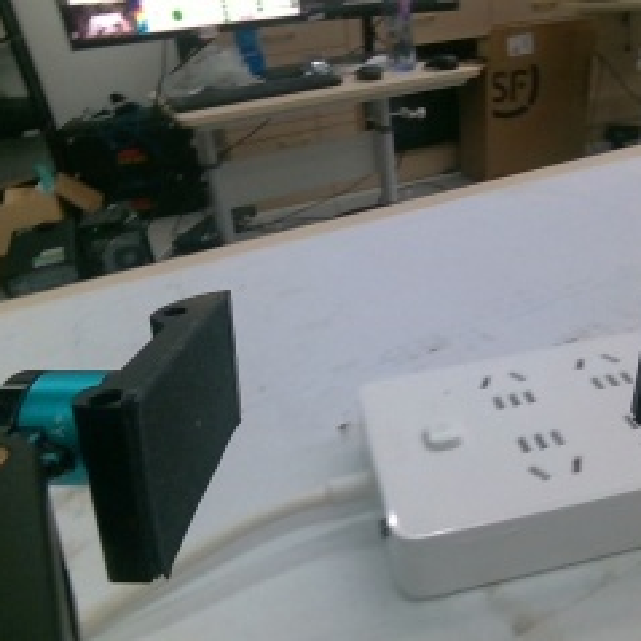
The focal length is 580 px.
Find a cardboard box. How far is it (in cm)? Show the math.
Pixel: (527, 100)
Edges: (462, 99), (588, 99)
Size in the image = 588 - 462 = 126 px
Real size ≈ 59.2 cm
Depth = focal length × real size / size in the image = 580 × 59.2 / 126 = 272.5 cm
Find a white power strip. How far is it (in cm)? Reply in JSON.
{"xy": [529, 486], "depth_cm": 19.2}
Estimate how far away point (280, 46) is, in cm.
234.1
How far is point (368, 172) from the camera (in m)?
2.073
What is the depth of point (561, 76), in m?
2.584
